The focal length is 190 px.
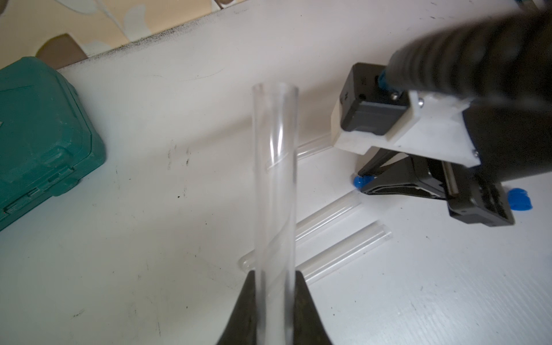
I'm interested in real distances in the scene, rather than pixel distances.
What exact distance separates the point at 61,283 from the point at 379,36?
53.5 cm

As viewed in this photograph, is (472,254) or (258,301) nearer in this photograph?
(258,301)

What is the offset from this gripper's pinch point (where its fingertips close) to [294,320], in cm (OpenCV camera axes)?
(0.6, -0.6, -3.3)

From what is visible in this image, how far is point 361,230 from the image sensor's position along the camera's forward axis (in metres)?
0.213

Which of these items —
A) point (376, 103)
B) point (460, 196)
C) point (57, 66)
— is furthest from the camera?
point (57, 66)

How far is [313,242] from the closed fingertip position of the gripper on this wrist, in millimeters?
125

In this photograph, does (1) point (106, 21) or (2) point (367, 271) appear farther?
(1) point (106, 21)

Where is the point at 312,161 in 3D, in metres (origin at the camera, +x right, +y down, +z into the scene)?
(0.047, -0.013, 0.246)

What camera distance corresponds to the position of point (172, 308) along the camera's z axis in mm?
196

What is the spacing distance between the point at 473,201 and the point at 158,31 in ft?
1.654

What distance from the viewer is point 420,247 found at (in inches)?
8.01

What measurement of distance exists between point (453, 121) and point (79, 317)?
0.365m

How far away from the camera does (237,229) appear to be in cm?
22.1

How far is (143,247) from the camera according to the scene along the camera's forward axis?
0.219m

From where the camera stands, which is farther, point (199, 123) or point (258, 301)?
point (199, 123)

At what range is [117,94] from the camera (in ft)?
1.007

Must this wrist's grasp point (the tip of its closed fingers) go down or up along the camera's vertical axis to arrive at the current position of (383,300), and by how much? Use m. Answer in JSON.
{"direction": "down", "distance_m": 0.067}

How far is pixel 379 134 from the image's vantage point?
12.4cm

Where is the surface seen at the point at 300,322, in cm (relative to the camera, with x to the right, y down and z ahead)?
(0.8, 4.3, 6.0)

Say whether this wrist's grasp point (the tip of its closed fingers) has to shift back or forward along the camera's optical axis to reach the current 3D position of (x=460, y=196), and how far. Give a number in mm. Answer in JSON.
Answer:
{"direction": "forward", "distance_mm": 31}

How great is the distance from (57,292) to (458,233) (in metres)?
0.436

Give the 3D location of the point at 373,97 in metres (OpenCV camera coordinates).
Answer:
(0.054, -0.038, 0.106)

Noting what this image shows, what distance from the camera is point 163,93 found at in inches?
11.92

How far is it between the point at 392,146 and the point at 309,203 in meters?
0.119

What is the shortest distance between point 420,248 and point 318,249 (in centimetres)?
10.7

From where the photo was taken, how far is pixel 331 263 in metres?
0.202

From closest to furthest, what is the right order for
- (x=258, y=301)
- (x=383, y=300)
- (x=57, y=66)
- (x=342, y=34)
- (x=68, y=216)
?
(x=258, y=301)
(x=383, y=300)
(x=68, y=216)
(x=342, y=34)
(x=57, y=66)
